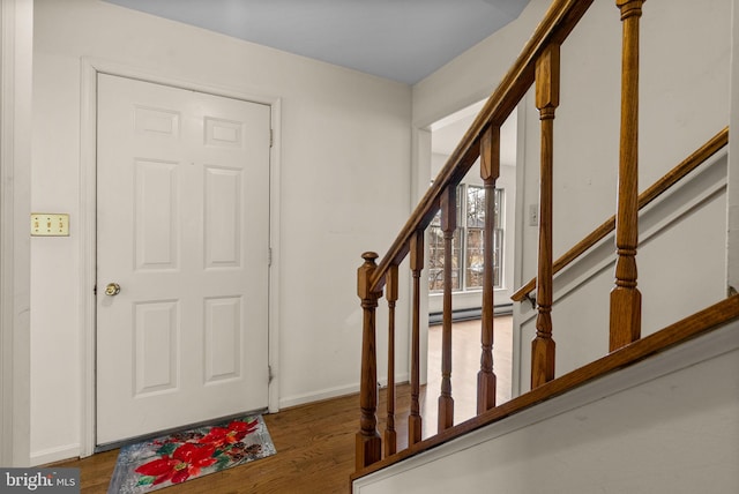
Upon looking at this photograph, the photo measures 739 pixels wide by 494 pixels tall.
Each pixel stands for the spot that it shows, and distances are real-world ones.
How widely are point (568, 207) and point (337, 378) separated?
1.99m

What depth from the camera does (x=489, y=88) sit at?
2.26m

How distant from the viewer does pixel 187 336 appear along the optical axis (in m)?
2.19

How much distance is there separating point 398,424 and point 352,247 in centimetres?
129

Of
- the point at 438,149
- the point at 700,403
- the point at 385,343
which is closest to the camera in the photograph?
the point at 700,403

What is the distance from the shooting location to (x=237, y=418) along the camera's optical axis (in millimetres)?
2309

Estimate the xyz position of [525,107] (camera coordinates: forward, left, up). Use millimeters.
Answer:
(1929, -874, 777)

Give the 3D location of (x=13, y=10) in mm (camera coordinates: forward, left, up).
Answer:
(912, 941, 624)

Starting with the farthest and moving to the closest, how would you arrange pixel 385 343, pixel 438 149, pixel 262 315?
pixel 438 149 > pixel 385 343 > pixel 262 315

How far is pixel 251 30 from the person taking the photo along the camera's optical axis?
7.22ft

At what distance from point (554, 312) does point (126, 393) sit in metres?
2.43

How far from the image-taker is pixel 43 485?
4.84 ft

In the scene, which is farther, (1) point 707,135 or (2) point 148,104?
(2) point 148,104

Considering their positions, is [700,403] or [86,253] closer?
[700,403]

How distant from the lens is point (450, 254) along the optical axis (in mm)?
1021

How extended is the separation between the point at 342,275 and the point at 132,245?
1378 millimetres

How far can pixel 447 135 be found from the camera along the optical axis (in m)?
4.36

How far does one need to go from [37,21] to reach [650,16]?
2931 mm

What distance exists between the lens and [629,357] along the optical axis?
537mm

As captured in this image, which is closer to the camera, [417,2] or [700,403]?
[700,403]

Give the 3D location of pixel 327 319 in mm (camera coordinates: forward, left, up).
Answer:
(2637, 322, -551)

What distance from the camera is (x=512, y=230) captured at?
19.3 ft

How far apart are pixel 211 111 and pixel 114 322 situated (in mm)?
1410
